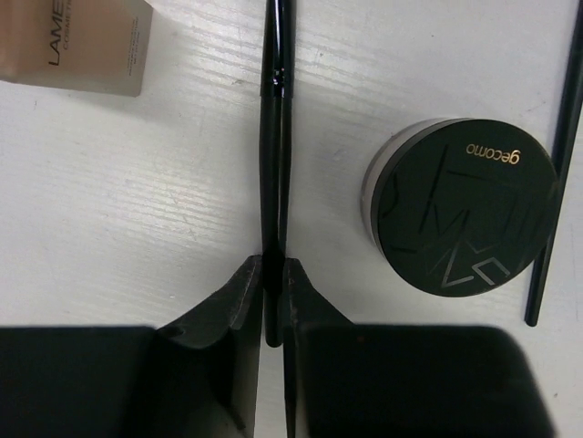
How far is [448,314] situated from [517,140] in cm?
8.2

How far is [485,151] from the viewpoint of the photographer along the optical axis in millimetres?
111

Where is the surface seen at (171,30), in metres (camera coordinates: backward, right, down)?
(-0.122, -0.040, -0.067)

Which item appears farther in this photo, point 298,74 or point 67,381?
point 298,74

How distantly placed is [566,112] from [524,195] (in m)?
0.046

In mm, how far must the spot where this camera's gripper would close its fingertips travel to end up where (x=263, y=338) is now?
35

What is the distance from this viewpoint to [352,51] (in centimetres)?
12.6

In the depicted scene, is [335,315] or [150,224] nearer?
[335,315]

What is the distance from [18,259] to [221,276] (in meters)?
0.083

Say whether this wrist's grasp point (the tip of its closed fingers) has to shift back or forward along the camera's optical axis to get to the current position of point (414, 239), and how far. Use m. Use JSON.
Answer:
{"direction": "back", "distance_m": 0.031}

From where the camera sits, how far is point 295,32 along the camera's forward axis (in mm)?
124

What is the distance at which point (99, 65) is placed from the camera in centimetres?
9.4

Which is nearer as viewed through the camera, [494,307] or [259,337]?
[259,337]

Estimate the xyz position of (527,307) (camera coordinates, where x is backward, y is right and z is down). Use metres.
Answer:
(-0.158, 0.107, 0.037)

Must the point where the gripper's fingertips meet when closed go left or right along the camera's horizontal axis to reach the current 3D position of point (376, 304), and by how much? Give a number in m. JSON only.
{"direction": "right", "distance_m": 0.044}

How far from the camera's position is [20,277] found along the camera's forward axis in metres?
0.146

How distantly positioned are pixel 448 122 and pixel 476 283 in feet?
0.185

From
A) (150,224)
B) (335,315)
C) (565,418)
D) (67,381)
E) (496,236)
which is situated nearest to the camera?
(67,381)

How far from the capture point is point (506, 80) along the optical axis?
130 millimetres

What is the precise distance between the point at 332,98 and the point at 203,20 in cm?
5.2

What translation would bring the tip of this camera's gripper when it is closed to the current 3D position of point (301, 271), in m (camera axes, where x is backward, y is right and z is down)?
(0.025, 0.010, -0.001)

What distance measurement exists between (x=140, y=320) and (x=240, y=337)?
91mm

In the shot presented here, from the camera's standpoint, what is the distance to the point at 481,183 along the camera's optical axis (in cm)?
11.4

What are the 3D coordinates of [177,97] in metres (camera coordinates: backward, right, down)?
(-0.128, -0.040, -0.046)

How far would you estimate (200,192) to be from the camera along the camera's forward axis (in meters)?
0.139

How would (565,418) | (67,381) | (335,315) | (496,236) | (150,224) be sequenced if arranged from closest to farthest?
(67,381) < (335,315) < (496,236) < (150,224) < (565,418)

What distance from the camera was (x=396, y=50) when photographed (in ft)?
0.415
